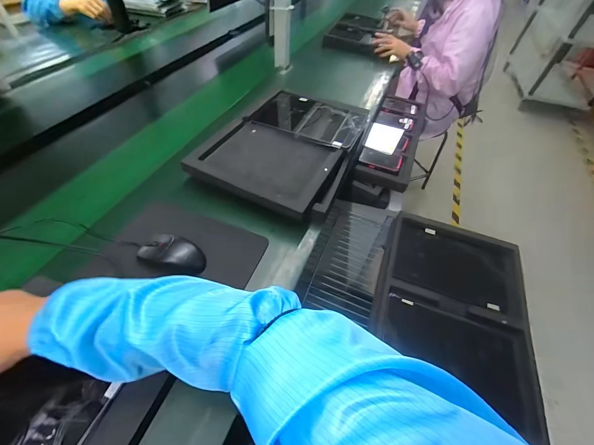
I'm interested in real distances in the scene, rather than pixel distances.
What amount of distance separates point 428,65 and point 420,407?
128.8 cm

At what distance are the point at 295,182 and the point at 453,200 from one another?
1571mm

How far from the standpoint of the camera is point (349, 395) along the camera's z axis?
0.199 metres

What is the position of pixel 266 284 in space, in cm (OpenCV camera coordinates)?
(-5.2, 10.7, 48.3)

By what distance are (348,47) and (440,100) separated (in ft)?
1.586

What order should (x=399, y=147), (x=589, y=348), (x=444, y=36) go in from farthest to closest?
1. (x=589, y=348)
2. (x=444, y=36)
3. (x=399, y=147)

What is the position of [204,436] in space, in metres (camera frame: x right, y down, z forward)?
(-0.115, 0.267, 0.350)

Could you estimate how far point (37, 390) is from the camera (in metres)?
0.612

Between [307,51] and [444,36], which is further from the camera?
[307,51]

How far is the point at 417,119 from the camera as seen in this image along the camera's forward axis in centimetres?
95.5

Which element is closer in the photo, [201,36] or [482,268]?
[482,268]

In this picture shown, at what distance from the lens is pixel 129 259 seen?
19.22 inches

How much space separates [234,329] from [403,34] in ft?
5.638

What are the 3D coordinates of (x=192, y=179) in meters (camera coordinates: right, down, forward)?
(-0.235, -0.097, 0.631)

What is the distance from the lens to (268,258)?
1.686 ft

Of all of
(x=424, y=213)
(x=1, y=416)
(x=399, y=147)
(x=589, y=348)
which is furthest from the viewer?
(x=424, y=213)

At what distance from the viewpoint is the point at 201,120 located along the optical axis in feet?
3.025

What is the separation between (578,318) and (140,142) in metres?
1.943

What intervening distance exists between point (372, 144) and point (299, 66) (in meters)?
0.769

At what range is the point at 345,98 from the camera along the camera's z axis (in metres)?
1.374

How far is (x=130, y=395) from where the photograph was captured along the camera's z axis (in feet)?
1.139

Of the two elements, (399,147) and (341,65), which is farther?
(341,65)

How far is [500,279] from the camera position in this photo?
0.653m
